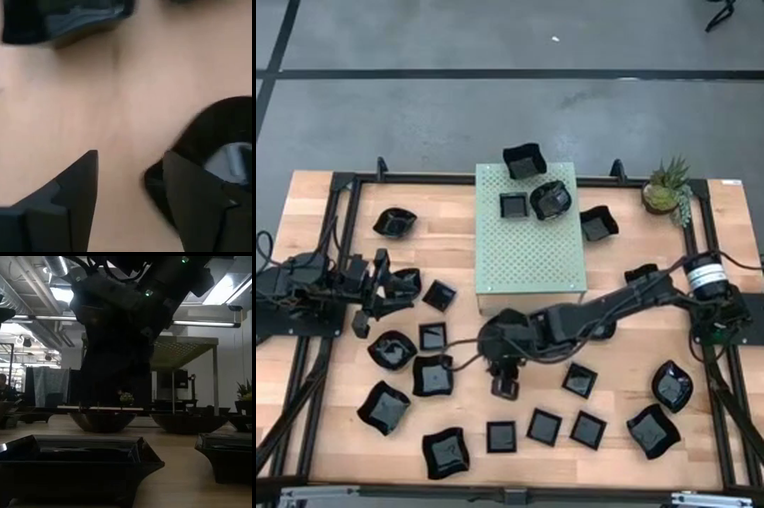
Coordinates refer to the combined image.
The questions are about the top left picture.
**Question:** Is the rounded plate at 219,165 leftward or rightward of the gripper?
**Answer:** Right.

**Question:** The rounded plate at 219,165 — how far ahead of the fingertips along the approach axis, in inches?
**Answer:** 0.3 inches.

